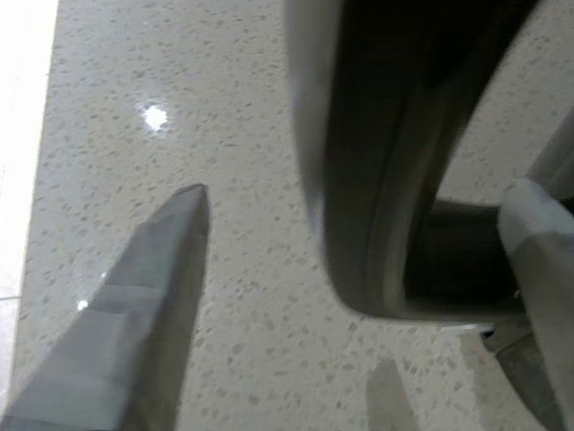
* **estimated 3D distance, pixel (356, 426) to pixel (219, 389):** 5.7 centimetres.
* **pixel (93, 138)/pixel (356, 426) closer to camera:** Pixel (356, 426).
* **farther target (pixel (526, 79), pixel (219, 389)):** Pixel (526, 79).
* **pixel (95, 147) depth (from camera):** 27.8 centimetres.
